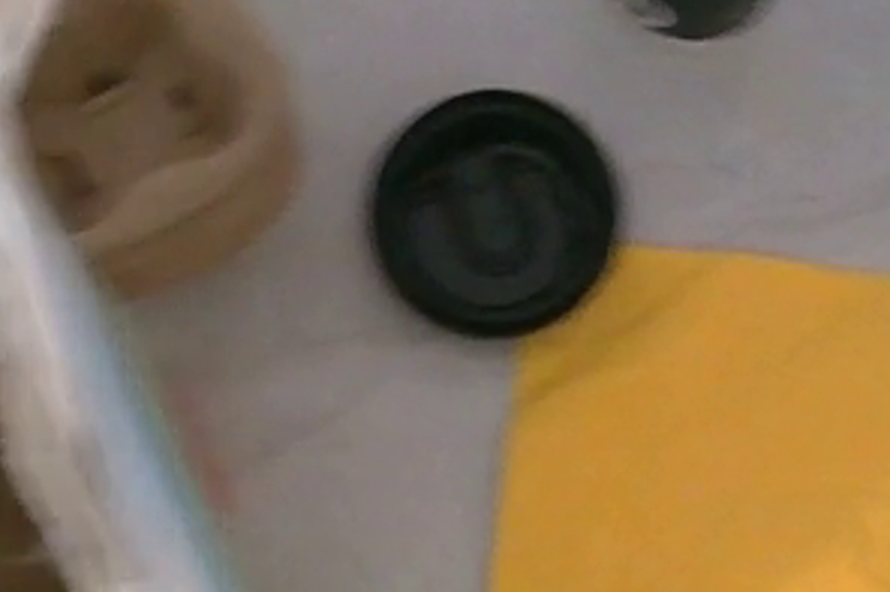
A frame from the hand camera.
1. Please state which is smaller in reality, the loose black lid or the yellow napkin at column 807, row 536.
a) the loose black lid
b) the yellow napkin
a)
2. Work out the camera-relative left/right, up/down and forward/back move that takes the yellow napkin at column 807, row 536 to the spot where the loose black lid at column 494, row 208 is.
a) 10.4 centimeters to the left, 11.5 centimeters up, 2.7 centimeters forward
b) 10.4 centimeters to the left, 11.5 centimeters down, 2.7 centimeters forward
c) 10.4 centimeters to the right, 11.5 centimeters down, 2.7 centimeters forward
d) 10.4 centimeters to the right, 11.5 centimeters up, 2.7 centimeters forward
a)
